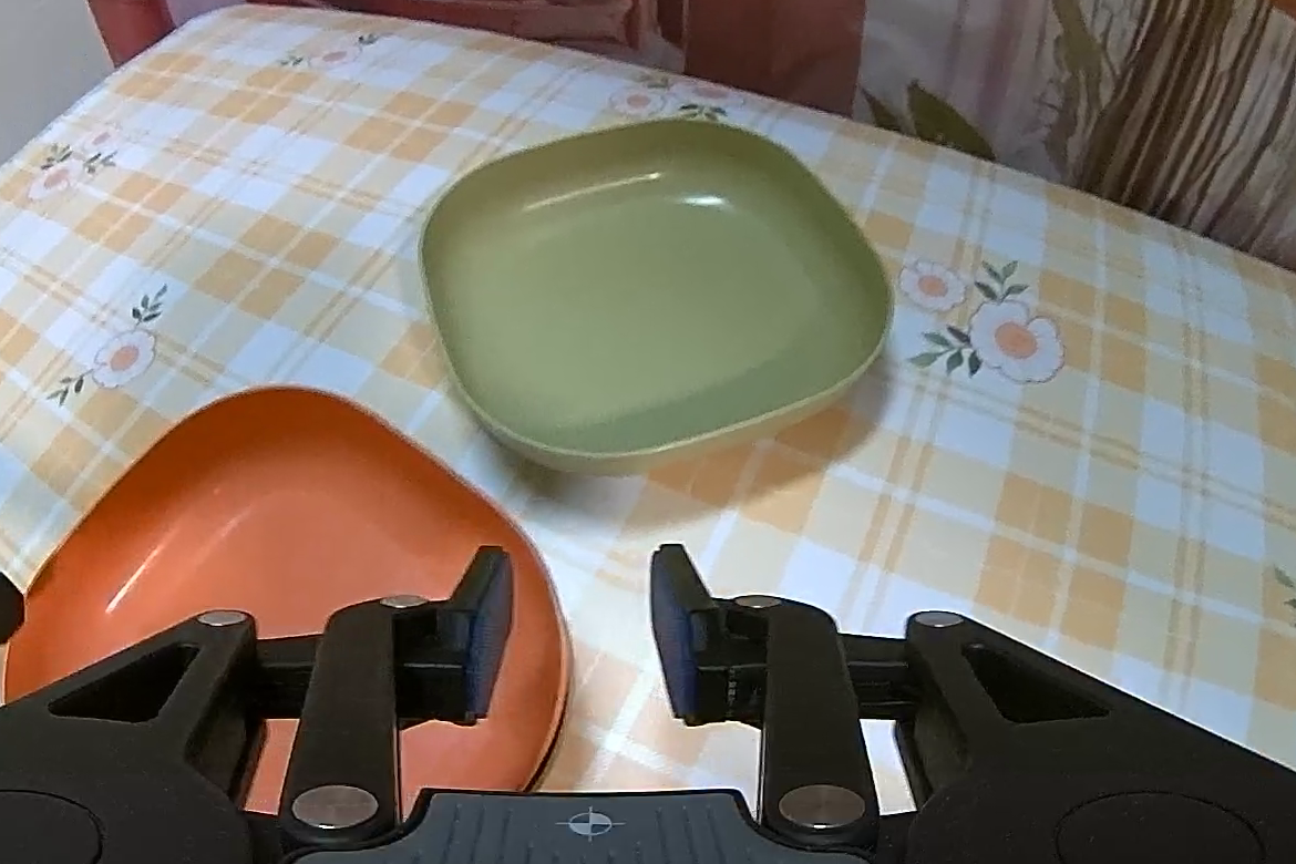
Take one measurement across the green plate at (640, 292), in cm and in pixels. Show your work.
Actual span ≈ 14.9 cm
Edge pixels: (444, 347), (860, 232)
Span in pixels = √((860 - 444)² + (347 - 232)²) = 432 px
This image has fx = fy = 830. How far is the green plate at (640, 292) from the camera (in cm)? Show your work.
Depth = focal length · actual span / span in pixels = 830 · 14.9 / 432 = 28.6 cm
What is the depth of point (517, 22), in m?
0.529
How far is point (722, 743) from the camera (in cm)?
20.2
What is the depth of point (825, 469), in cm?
25.2
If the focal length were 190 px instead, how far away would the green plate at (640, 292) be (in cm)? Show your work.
Depth = focal length · actual span / span in pixels = 190 · 14.9 / 432 = 6.6 cm
